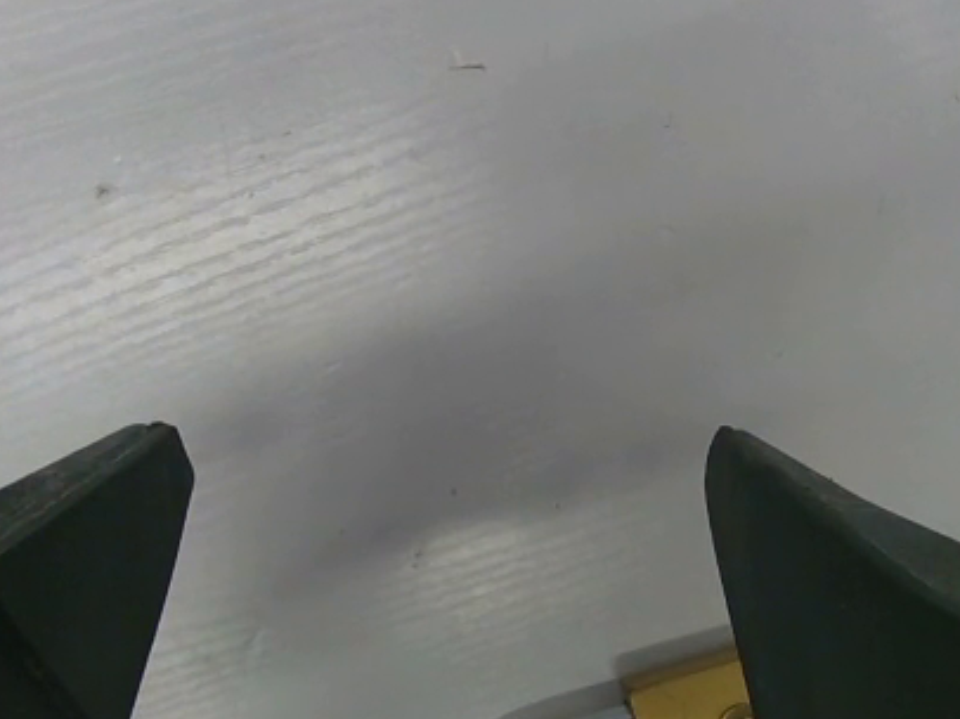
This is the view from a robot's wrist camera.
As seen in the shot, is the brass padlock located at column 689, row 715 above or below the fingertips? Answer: below
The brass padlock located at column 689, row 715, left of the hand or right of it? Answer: right
